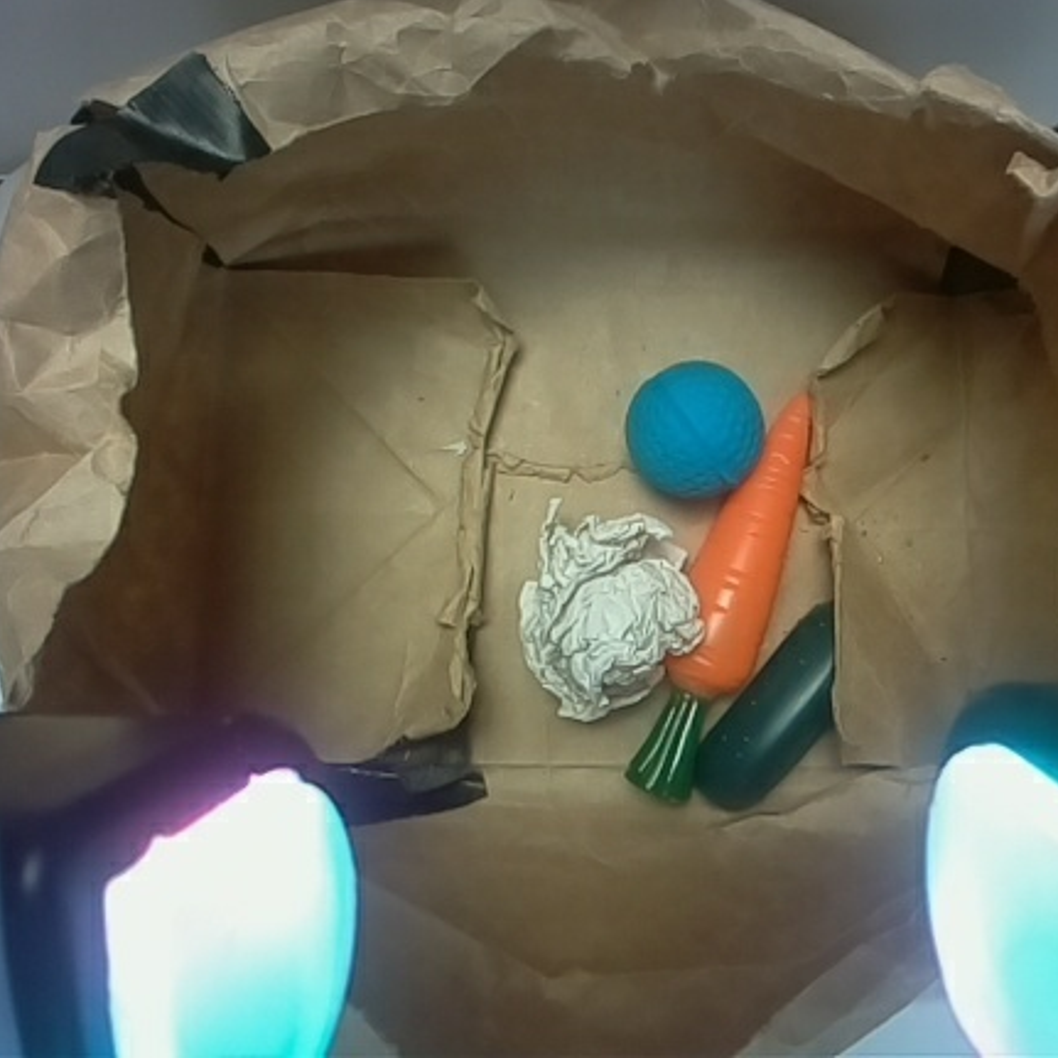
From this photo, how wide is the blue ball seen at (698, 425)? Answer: The blue ball seen at (698, 425): about 3.9 centimeters.
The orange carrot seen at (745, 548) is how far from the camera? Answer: The orange carrot seen at (745, 548) sits about 23.2 centimeters away.
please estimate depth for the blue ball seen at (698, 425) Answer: The camera is 22.0 centimeters from the blue ball seen at (698, 425).
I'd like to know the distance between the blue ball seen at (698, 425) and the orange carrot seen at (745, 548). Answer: About 3.9 centimeters, straight-line.
